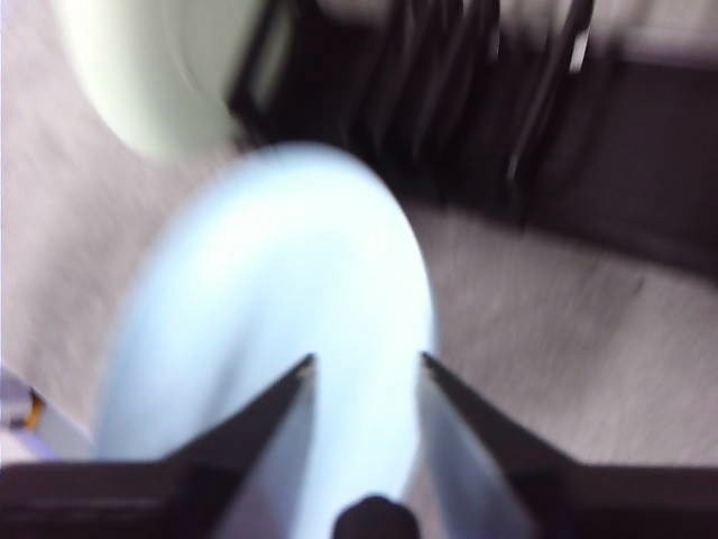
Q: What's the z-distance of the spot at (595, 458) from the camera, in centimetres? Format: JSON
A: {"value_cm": 26.6}
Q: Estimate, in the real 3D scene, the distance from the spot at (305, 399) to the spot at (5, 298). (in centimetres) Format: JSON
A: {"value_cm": 56.4}
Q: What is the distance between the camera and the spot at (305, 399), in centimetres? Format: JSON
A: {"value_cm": 10.6}
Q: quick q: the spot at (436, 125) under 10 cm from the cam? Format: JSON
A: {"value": false}
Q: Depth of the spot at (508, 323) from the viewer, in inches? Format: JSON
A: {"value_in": 11.8}
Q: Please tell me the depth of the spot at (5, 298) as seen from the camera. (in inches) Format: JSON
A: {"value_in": 21.0}
